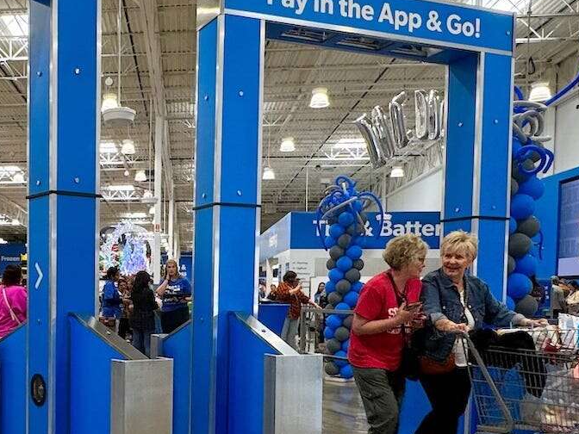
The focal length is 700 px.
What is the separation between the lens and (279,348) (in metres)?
3.85

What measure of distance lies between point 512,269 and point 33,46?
429 centimetres

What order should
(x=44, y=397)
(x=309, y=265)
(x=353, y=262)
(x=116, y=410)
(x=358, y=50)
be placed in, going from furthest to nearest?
1. (x=309, y=265)
2. (x=353, y=262)
3. (x=358, y=50)
4. (x=44, y=397)
5. (x=116, y=410)

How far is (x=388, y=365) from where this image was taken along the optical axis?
406 centimetres

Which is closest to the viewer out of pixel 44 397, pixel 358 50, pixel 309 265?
pixel 44 397

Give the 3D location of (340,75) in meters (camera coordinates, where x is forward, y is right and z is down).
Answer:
(17.44, 1.23, -3.48)

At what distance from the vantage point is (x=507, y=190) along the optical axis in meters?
5.21

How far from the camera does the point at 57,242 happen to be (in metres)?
3.91

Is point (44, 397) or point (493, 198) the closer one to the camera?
point (44, 397)

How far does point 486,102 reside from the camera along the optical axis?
16.8 feet

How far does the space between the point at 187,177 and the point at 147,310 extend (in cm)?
2476

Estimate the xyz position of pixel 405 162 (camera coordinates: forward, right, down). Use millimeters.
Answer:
(27641, 4443, -2111)

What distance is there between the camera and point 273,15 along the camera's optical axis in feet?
14.5

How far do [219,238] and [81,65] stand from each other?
1.29 meters

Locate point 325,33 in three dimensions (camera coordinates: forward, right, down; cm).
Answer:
(469, 23, -121)

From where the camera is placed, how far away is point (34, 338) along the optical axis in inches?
159

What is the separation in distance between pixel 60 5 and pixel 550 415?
3.40m

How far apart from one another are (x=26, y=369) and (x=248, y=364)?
1.39m

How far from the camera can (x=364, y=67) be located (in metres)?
16.9

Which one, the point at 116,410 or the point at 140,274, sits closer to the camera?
the point at 116,410

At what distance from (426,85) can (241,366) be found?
15.5m

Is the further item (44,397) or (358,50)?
(358,50)

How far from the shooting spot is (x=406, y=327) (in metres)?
4.01
